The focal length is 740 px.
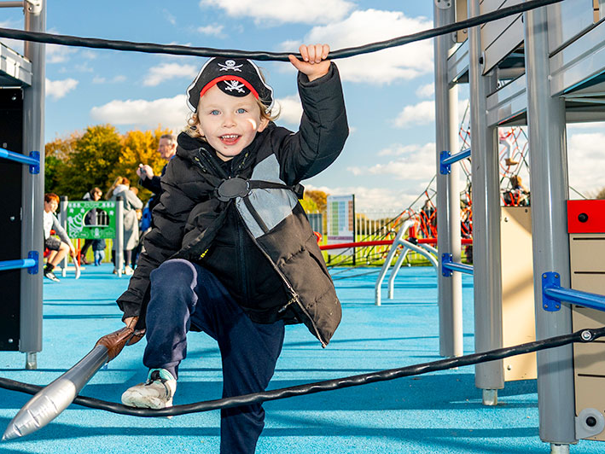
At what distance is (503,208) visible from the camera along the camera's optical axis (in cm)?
279

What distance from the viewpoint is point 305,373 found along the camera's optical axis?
3.34 meters

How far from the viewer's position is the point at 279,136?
5.47 ft

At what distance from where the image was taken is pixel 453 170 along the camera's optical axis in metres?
3.32

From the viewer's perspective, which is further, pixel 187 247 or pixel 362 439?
pixel 362 439

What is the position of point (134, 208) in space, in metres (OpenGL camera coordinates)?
(-2.78, 0.30, -12.00)

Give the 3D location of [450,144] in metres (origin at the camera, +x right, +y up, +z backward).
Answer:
(0.62, 0.35, -3.32)

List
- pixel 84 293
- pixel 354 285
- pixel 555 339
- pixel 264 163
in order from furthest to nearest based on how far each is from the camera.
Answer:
pixel 354 285 → pixel 84 293 → pixel 264 163 → pixel 555 339

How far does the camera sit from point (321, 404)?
2.68 m

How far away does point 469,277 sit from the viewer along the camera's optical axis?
1225 centimetres

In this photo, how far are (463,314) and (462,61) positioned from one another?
11.5ft

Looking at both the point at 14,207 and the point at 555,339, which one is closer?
the point at 555,339

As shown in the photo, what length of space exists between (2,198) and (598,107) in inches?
99.4

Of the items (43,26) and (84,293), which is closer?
(43,26)

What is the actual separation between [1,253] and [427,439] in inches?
84.1

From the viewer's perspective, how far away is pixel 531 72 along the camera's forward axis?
1920 millimetres

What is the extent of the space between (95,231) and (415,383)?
10.6 metres

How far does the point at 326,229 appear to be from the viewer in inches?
838

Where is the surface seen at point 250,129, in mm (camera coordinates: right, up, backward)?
(-119, 218, -1660)

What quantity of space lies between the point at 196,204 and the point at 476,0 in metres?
1.62

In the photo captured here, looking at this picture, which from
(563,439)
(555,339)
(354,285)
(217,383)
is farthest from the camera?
(354,285)

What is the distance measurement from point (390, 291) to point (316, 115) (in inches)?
224

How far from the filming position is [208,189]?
1605mm
